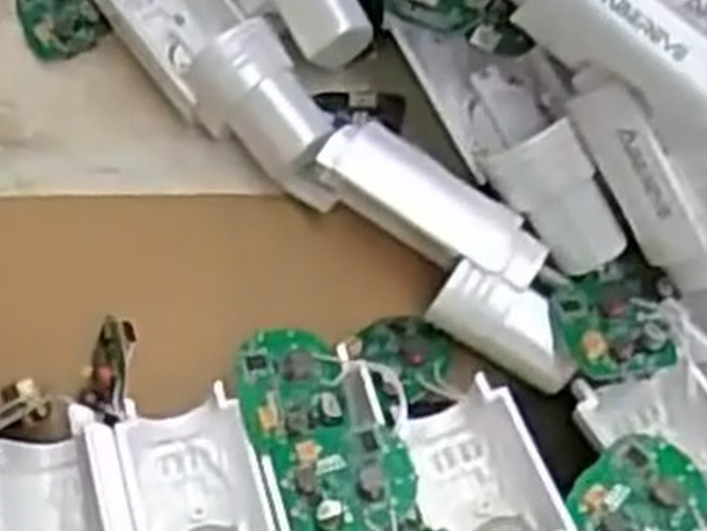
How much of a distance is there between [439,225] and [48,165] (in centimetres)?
12.3

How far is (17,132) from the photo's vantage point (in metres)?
0.387

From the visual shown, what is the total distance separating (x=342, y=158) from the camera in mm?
357

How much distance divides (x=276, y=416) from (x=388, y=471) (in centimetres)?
3.2

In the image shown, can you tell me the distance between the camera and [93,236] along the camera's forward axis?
37.5cm

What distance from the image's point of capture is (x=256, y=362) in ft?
1.095

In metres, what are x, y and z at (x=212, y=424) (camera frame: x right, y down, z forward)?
(-0.038, 0.043, 0.337)

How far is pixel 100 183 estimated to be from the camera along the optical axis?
380mm

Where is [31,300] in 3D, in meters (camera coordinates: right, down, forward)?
(-0.095, 0.011, 0.364)

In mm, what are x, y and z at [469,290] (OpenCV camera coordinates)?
(32, 7, 356)

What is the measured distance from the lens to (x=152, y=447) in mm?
337

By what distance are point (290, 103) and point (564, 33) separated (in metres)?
0.081

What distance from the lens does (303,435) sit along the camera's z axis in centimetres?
32.6

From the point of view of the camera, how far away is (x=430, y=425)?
35.0 cm

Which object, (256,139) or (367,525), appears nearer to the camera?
(367,525)

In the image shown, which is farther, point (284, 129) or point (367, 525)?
point (284, 129)

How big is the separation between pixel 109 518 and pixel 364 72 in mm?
169

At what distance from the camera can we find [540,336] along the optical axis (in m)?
0.359

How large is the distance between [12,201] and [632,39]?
0.186m

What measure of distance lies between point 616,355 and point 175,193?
5.42 inches

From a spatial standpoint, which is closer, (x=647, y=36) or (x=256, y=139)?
(x=647, y=36)
